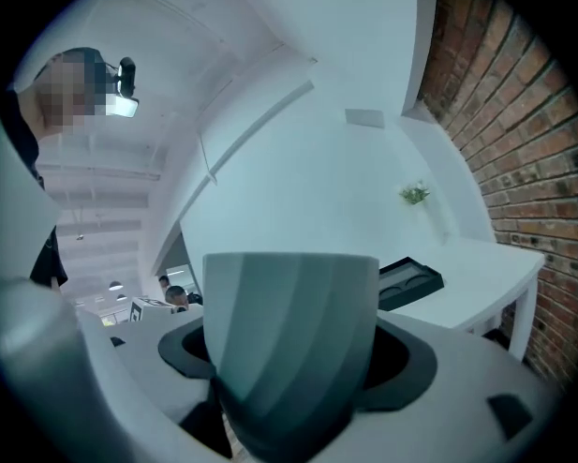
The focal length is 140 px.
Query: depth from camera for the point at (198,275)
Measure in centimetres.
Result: 159.1 centimetres
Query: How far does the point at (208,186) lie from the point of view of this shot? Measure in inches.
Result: 54.1 inches
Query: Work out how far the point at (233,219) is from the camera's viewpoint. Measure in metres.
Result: 1.202 metres
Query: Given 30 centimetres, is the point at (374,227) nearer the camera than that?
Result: nope
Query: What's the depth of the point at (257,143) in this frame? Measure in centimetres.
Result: 105.2 centimetres
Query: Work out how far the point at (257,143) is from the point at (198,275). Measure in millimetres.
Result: 1650 millimetres
